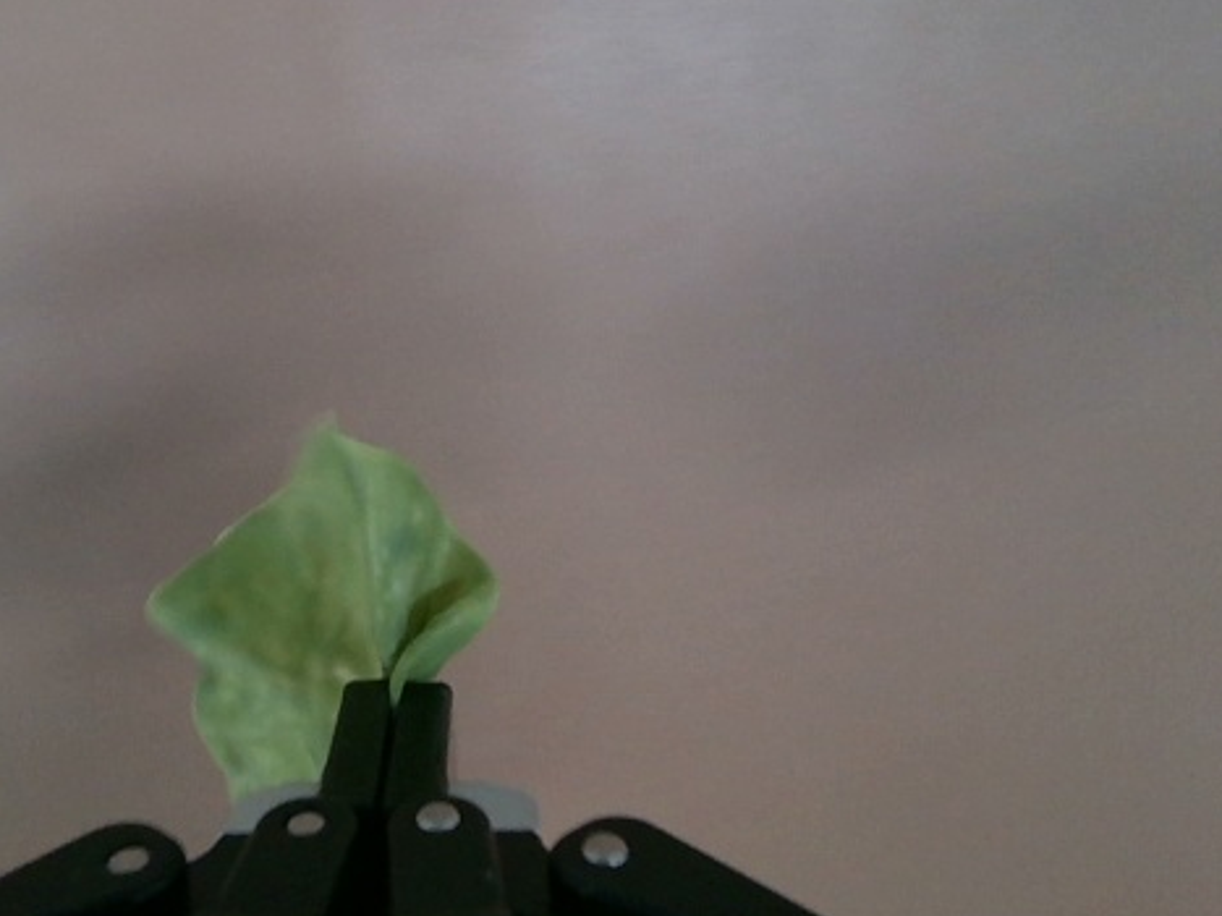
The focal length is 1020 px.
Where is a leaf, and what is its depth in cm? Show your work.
Pixel: (344, 582)
Edge pixels: (199, 728), (430, 497)
Apparent span = sqrt((430 - 199)^2 + (728 - 497)^2) = 327 px
Actual span: about 5.6 cm
Distance = focal length * actual span / apparent span = 1020 * 5.6 / 327 = 17.5 cm
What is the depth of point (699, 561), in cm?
44.6
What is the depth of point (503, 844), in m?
0.120
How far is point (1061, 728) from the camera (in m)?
0.471
